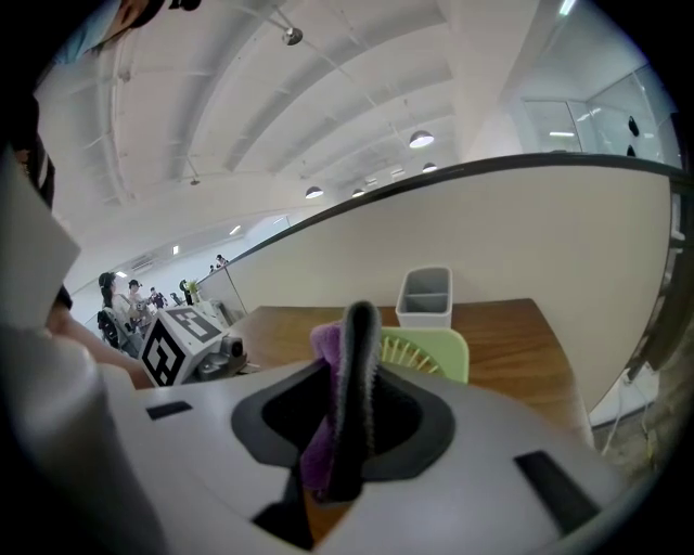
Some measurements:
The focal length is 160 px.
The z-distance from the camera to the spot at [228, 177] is 328.6 cm.
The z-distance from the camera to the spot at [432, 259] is 31.0 cm.
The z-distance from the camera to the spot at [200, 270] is 428.9 cm.
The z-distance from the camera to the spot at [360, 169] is 508.8 cm.
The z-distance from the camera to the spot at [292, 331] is 43.9 cm.
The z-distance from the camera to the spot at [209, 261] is 449.3 cm.
